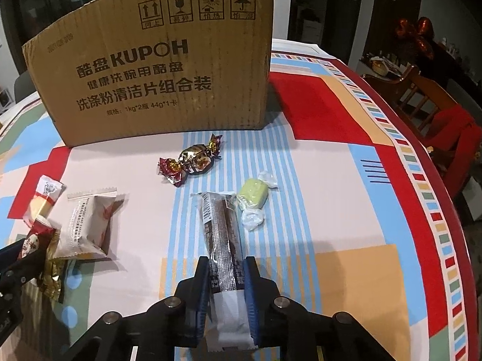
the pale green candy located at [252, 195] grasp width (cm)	1.9
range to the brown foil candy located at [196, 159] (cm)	15.8
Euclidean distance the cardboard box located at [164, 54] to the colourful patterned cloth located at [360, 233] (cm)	20.4
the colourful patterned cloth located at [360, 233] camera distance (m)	0.136
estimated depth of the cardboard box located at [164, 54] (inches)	4.8
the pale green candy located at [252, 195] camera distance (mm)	147
